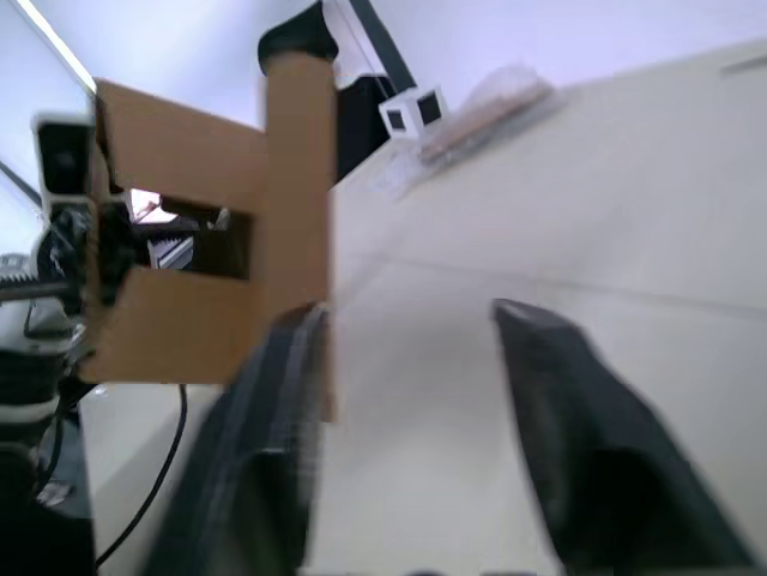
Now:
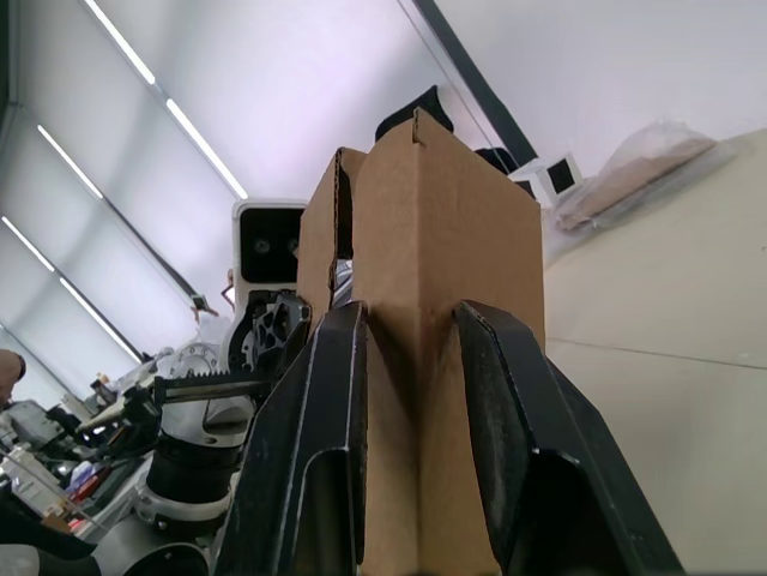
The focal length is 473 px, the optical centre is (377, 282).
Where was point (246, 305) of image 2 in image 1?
[50, 215]
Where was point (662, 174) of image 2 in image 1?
[508, 114]
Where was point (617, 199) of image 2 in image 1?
[469, 135]
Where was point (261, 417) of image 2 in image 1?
on the gripper
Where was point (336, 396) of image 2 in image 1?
on the gripper
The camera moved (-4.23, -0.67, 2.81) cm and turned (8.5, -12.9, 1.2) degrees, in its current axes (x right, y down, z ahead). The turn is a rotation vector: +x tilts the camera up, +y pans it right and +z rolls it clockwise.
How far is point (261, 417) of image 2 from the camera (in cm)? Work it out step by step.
Same point in image 1: it moves with the camera, so can't triangulate
Depth by eye ≈ 6.4 cm
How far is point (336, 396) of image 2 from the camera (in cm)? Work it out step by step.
Same point in image 1: it moves with the camera, so can't triangulate
Depth by eye ≈ 6.5 cm
